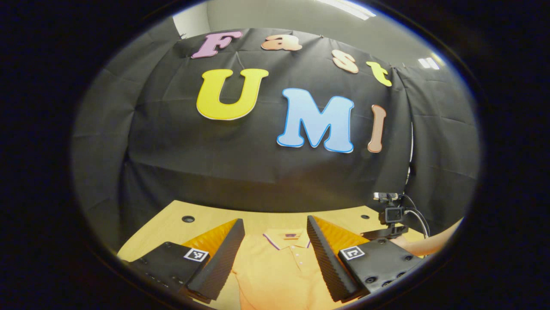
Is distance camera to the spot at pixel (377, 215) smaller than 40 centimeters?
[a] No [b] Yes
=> [a]
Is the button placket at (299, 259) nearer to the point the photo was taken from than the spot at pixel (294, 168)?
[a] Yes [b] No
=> [a]
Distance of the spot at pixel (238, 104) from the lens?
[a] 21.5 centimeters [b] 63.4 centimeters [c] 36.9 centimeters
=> [b]
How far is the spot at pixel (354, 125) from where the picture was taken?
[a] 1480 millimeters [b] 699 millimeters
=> [b]
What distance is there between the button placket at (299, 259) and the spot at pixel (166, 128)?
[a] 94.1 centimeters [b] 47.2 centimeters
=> [a]
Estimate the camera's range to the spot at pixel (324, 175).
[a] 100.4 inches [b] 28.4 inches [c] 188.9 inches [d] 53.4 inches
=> [b]
